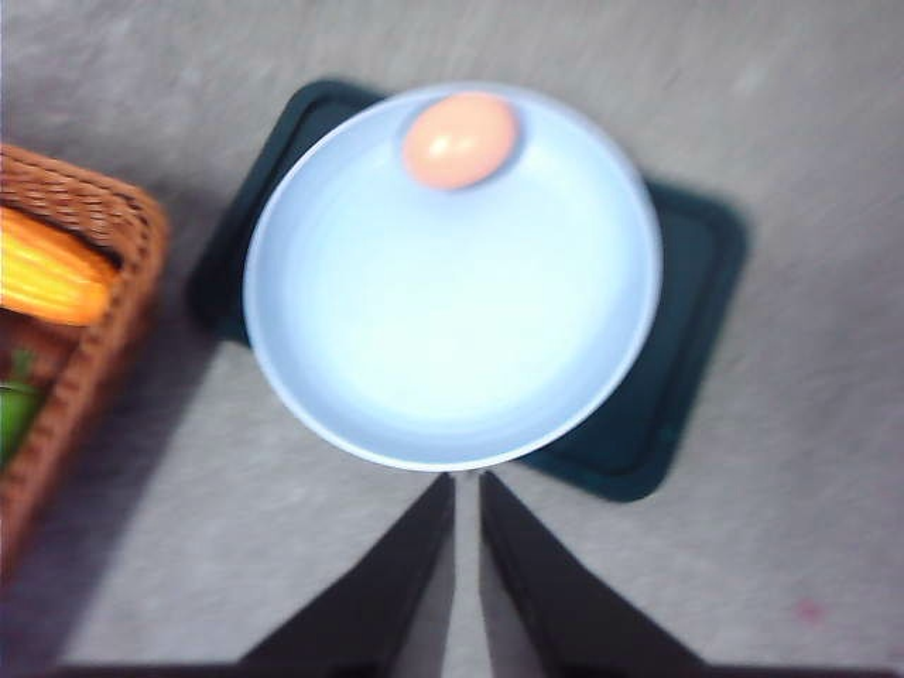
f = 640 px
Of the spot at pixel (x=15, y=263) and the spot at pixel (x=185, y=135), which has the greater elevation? The spot at pixel (x=15, y=263)
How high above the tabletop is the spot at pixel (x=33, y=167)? Approx. 6.1 centimeters
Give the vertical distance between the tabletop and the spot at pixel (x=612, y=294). Approx. 1.5 centimeters
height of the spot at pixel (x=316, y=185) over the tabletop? Approx. 2.3 centimeters
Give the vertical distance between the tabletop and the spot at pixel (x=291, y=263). Approx. 1.7 centimeters
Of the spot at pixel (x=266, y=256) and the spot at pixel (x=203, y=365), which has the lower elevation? The spot at pixel (x=203, y=365)
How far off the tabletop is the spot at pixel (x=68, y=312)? Approx. 3.9 centimeters
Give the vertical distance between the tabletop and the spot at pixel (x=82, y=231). Approx. 3.1 centimeters
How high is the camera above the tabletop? Approx. 31.3 centimeters
